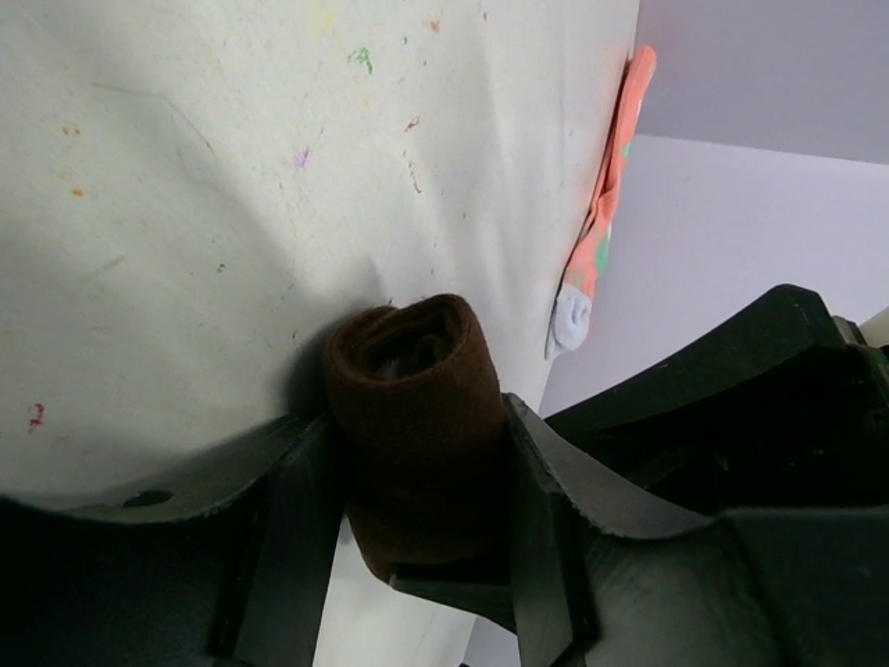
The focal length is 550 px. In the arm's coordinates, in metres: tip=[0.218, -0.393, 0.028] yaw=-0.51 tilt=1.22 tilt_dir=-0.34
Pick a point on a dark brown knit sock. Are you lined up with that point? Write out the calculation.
Dark brown knit sock: at (418, 410)
Going straight down, the gripper lands at: (420, 401)
Gap right in the picture ~ -0.022 m
Gap up in the picture ~ 0.023 m
Picture right, in the arm's axes = (cos(yaw), sin(yaw)) = (cos(-0.51), sin(-0.51)) = (0.873, -0.488)
Picture up, in the arm's axes = (-sin(yaw), cos(yaw)) = (0.488, 0.873)
Move = gap right * picture right + gap up * picture up = -0.022 * (0.873, -0.488) + 0.023 * (0.488, 0.873) = (-0.008, 0.031) m
Goal = tip + move = (0.218, -0.393) + (-0.008, 0.031) = (0.210, -0.362) m
Length of the move = sqrt((-0.008)**2 + 0.031**2) = 0.032 m
Lined up (within 0.02 m)? 0.032 >= 0.02, so no
